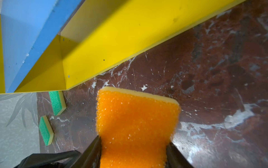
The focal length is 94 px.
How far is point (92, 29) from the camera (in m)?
0.251
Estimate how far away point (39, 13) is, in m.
0.087
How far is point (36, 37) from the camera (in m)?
0.094
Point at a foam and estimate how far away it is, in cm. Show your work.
Pixel: (135, 116)
Edges: (96, 127), (175, 128)
Apparent span = √((175 − 96)² + (128 − 127)²) = 79 px
Real span ≈ 6.6 cm
Depth = focal length × real span / apparent span = 94 × 6.6 / 79 = 7.9 cm
